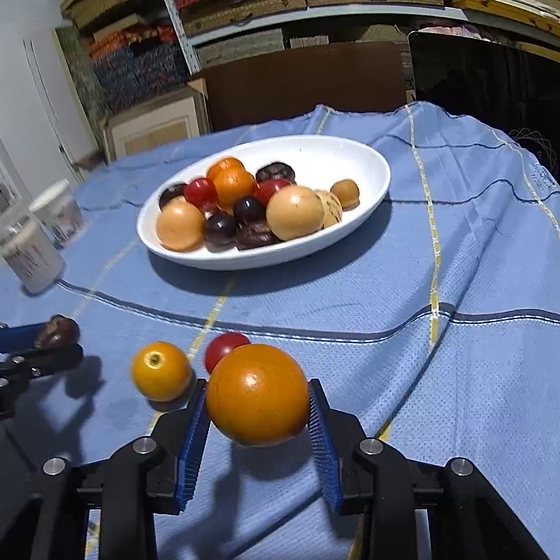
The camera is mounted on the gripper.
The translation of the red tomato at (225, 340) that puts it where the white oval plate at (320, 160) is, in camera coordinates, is 9.4cm right, 19.8cm up and 16.1cm forward.
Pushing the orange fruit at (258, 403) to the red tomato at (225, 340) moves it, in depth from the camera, farther
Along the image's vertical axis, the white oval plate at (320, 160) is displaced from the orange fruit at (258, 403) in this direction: up.
